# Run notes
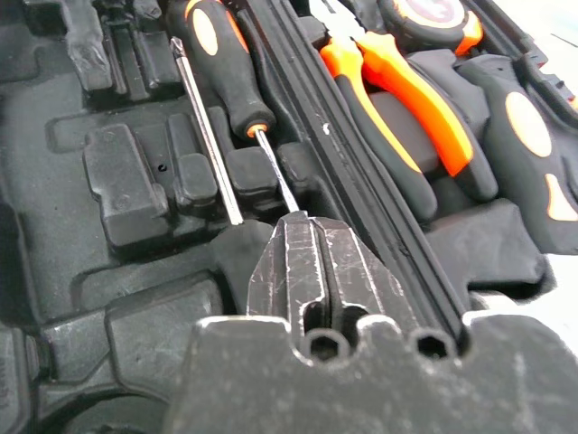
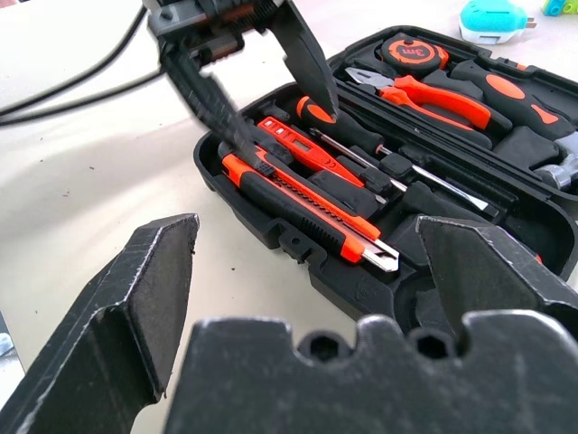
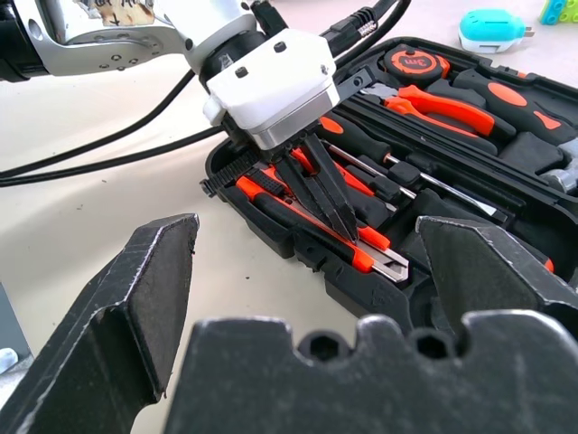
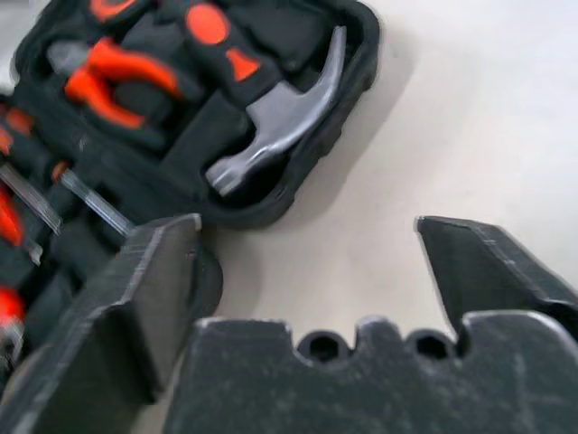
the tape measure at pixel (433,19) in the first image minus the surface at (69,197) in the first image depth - 59 mm
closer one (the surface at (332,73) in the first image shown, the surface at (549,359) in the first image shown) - the surface at (549,359) in the first image shown
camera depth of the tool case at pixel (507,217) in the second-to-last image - 238 mm
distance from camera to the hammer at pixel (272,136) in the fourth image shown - 172 mm
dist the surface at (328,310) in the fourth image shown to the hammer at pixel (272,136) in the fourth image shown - 86 mm
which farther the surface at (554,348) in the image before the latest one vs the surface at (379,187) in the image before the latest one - the surface at (379,187) in the image before the latest one
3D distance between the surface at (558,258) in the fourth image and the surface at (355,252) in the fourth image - 81 mm
